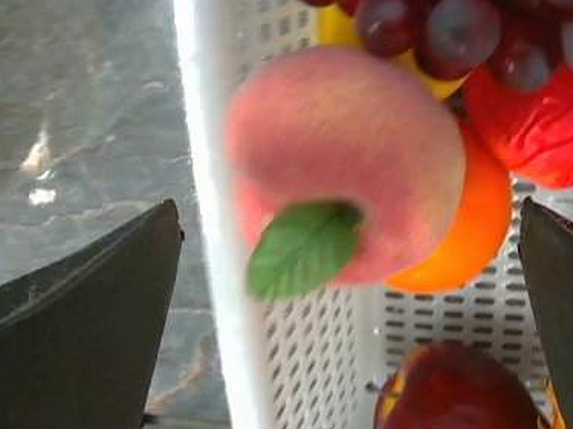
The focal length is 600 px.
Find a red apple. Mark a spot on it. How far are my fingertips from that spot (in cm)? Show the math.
Where the fingertips would meet: pixel (348, 219), depth ≈ 14.9 cm
Red apple: pixel (456, 425), depth ≈ 26.9 cm
Forward = object depth - fingertip depth = 26.9 - 14.9 = 12.0 cm
Right of the fingertips ≈ 4.7 cm
Down from the fingertips ≈ 11.0 cm
Distance = √(forward² + right² + down²) = √(12.0² + 4.7² + 11.0²) = 16.9 cm
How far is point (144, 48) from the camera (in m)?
0.298
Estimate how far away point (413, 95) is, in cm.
16.5
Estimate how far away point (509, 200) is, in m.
0.235
